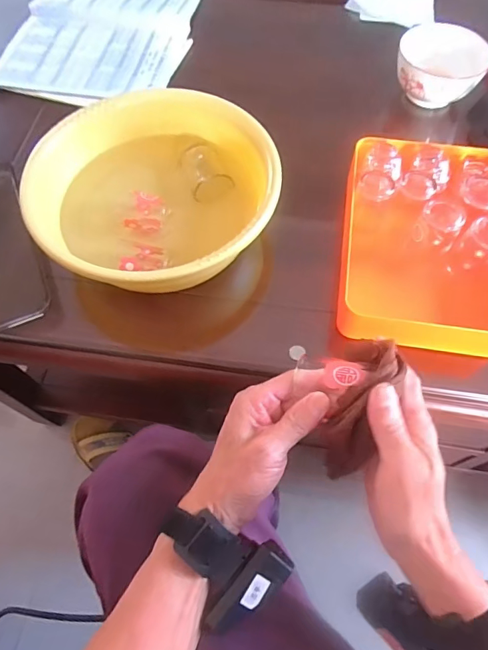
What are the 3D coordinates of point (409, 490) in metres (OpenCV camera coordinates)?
(0.109, 0.109, 0.292)

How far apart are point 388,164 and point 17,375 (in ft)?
2.40

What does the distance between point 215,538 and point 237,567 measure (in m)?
0.03

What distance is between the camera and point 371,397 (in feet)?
1.04

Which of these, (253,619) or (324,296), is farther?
(324,296)

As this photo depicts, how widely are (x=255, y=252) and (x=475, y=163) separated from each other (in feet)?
1.01

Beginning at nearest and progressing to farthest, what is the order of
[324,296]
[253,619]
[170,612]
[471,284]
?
1. [170,612]
2. [253,619]
3. [471,284]
4. [324,296]

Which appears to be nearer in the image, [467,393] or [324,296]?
[467,393]

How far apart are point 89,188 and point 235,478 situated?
43.1 centimetres

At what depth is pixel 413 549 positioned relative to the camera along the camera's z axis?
0.29m

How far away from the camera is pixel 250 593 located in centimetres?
32.4

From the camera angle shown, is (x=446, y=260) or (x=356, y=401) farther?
(x=446, y=260)

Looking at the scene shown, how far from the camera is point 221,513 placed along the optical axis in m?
0.33

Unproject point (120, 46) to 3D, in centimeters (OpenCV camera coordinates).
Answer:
(-20.9, -46.9, 74.9)

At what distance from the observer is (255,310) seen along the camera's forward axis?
2.141 ft

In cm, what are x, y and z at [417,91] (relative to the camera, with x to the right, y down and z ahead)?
(25.3, -34.1, 64.7)

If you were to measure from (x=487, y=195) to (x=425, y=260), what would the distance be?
0.322 feet

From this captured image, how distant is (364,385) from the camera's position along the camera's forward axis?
1.079 feet

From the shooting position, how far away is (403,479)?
295mm

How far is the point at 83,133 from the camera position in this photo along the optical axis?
555 millimetres

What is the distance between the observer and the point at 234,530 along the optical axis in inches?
13.52

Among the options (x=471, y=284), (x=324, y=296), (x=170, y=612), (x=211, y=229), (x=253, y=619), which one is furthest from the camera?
(x=324, y=296)

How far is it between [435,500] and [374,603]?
0.11m
